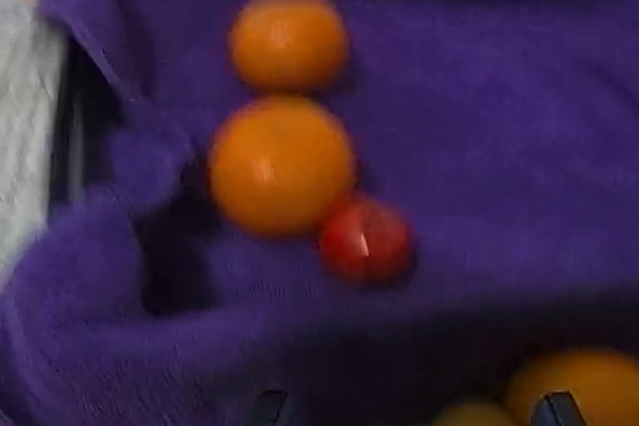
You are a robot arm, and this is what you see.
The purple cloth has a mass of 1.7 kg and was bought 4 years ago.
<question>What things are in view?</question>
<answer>Orange round fruits, a small red round object, purple cloth, dark gripper tips</answer>
<question>i need the depth for the red fruit at (365, 239)
(in millimetres)</question>
<answer>165</answer>
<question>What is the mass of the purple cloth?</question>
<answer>The purple cloth has a mass of 1.7 kg.</answer>
<question>The red fruit at (365, 239) — how wide is it in reality? (in millimetres)</question>
<answer>22</answer>
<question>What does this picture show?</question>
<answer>A slightly blurry view of round orange and red fruit-like objects resting on purple fabric, with dark gripper tips at the bottom edge.</answer>
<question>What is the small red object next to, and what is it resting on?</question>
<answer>The red object is next to an orange fruit and rests on the purple cloth.</answer>
